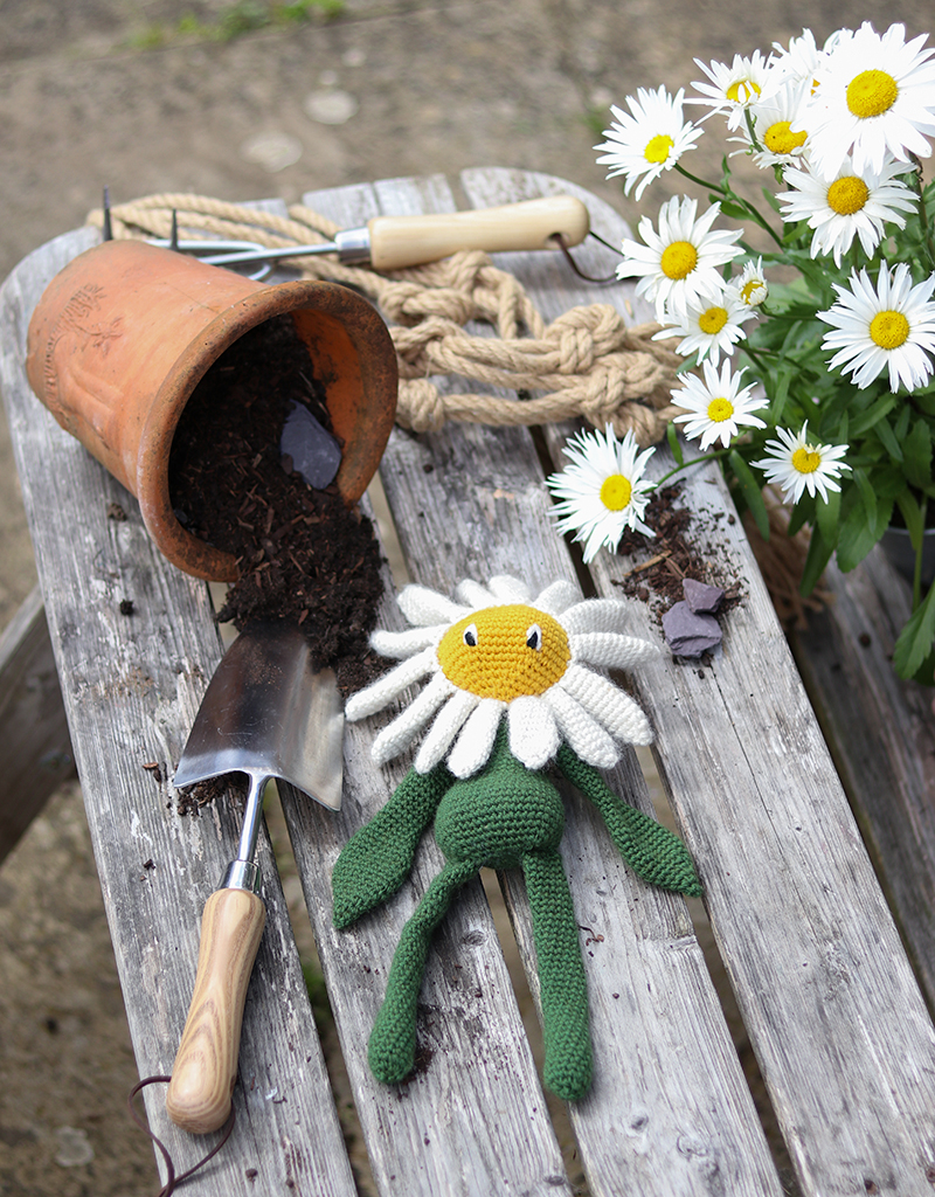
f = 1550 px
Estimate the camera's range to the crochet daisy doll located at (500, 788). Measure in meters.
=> approx. 0.792 m
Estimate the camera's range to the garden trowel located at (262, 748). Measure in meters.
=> approx. 0.824 m
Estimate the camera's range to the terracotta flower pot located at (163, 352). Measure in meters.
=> approx. 0.836 m
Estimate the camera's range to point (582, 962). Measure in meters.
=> approx. 0.792 m
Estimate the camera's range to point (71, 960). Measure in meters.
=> approx. 1.209 m
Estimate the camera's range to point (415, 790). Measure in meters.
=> approx. 0.825 m
